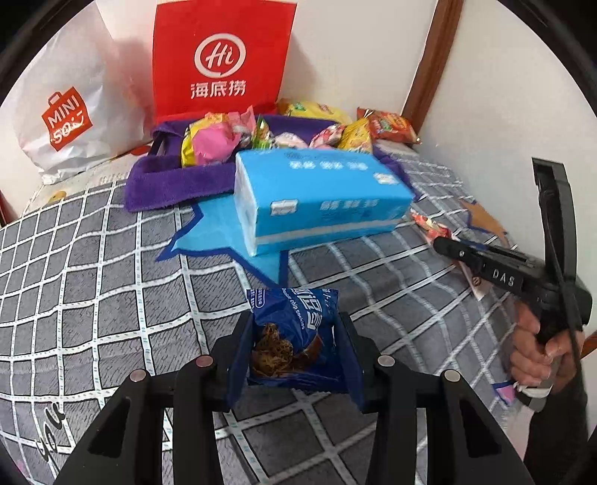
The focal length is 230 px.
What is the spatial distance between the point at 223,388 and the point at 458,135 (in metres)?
0.736

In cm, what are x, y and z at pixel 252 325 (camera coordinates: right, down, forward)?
(-2.0, 3.2, 10.4)

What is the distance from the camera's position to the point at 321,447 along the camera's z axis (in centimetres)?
9.8

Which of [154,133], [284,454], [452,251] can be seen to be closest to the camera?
[284,454]

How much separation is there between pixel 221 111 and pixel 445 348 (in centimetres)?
45.3

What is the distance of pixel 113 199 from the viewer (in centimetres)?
19.6

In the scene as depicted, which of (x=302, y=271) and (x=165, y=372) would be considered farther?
(x=302, y=271)

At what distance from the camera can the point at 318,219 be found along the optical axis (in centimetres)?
17.6

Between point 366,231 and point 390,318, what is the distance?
9.2cm

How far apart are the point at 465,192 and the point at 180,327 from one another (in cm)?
56.5

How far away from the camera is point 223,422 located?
0.321ft

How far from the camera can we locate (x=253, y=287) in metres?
0.167

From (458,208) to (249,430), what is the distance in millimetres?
426

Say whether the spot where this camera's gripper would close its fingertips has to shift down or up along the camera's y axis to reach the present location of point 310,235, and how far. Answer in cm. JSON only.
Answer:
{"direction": "up", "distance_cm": 5.4}

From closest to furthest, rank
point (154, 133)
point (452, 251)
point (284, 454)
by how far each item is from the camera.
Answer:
point (284, 454), point (452, 251), point (154, 133)

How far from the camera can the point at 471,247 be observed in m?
0.160

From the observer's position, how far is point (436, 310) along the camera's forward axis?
16.7 cm

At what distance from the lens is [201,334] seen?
13.3cm

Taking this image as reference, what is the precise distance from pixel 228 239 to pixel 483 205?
0.629m

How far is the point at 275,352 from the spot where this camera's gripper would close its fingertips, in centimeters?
3.1

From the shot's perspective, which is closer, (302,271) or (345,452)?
(345,452)

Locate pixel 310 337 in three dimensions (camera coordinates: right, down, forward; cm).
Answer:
(0.8, 3.7, 10.5)

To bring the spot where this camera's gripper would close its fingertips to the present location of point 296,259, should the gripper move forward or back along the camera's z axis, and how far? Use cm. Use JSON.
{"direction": "forward", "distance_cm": 6.1}

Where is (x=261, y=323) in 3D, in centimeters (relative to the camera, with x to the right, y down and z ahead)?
(-1.6, 3.2, 10.9)

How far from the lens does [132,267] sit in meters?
0.155

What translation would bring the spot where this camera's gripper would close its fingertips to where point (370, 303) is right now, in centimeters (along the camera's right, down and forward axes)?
(6.0, 0.0, 4.2)

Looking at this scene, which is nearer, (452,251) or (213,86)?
(452,251)
